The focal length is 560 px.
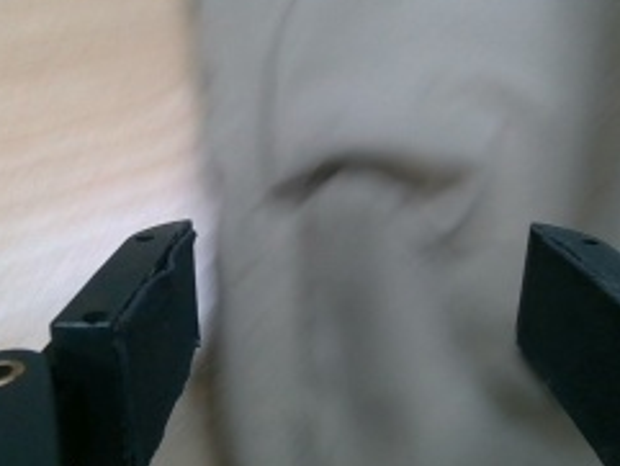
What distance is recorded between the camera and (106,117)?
158 millimetres

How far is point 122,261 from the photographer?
85 millimetres

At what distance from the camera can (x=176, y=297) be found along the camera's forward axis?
89mm

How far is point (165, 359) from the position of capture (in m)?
0.085

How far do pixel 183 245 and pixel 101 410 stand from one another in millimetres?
31

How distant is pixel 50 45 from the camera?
16.0 centimetres

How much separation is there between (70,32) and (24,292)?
0.250 feet

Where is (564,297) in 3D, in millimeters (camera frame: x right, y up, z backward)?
(40, -10, -88)

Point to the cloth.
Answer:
[405,114]

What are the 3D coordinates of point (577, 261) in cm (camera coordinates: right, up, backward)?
(4.1, -0.4, -8.6)

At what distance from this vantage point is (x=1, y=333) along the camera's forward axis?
14.0cm

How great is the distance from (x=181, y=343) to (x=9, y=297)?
0.076 metres

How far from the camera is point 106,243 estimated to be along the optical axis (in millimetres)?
149

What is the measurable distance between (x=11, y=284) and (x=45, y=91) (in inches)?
2.16

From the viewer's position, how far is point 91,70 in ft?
0.525
